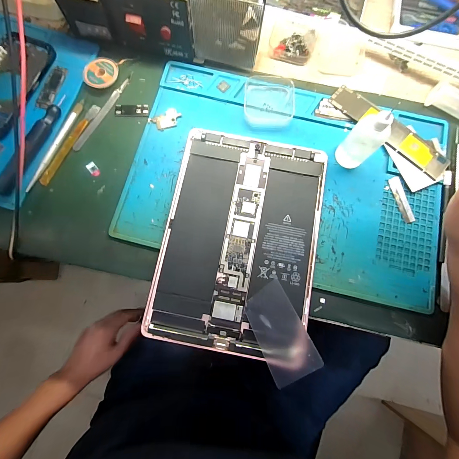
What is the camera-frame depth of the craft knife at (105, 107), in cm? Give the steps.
Opposite edges: (132, 74), (73, 150)
Real span across the view ≈ 12.4 cm
Span in the image = √((132 - 73)² + (150 - 74)²) = 96 px
Focal length ≈ 250 px
Distance from the camera = focal length · real span / span in the image = 250 · 12.4 / 96 = 32.3 cm
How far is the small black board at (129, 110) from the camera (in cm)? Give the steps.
Opposite edges: (114, 110), (149, 110)
Real span across the view ≈ 4.5 cm
Span in the image = 149 - 114 = 35 px
Distance from the camera = focal length · real span / span in the image = 250 · 4.5 / 35 = 32.1 cm
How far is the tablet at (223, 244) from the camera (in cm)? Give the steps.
Opposite edges: (261, 140), (218, 351)
Real span across the view ≈ 25.0 cm
Span in the image = √((261 - 218)² + (351 - 140)²) = 215 px
Distance from the camera = focal length · real span / span in the image = 250 · 25.0 / 215 = 29.1 cm
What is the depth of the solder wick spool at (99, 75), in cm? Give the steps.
Opposite edges: (83, 73), (118, 73)
Real span across the view ≈ 4.7 cm
Span in the image = 118 - 83 = 35 px
Distance from the camera = focal length · real span / span in the image = 250 · 4.7 / 35 = 33.6 cm
